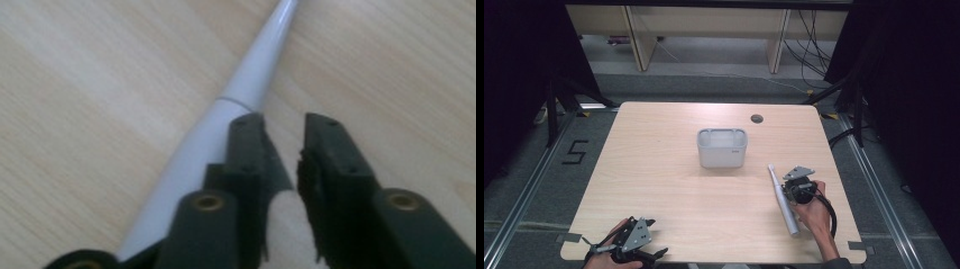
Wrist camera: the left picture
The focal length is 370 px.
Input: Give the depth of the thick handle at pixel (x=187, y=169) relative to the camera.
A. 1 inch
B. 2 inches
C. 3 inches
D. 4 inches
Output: D
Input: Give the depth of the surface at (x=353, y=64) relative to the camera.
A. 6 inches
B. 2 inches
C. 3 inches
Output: A
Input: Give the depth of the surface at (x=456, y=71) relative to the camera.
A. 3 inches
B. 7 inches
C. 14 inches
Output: B
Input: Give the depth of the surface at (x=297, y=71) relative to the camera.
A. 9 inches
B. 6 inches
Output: B
